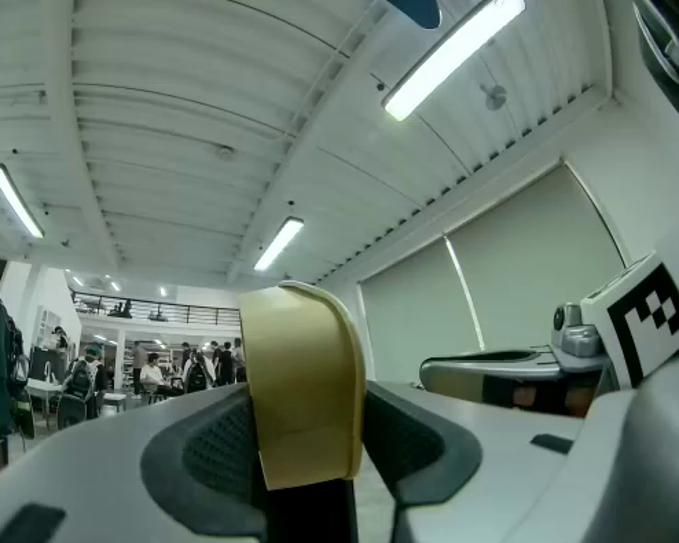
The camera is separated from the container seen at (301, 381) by 0.08 meters.
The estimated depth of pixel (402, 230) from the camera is 3.25 meters.
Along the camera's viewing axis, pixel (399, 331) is 3.35 meters out.
